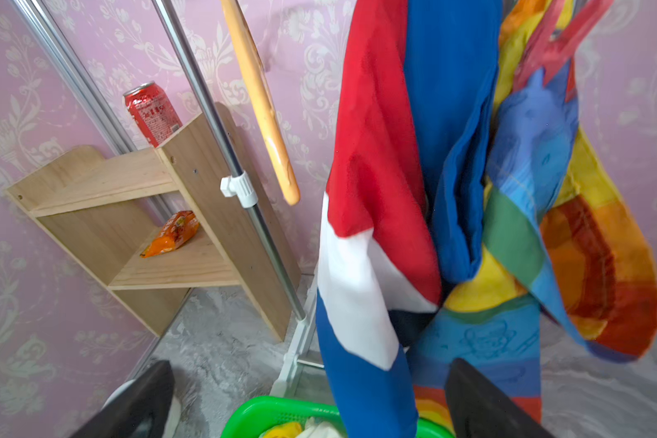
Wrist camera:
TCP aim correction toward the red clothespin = right by 13.0 cm / up by 9.4 cm
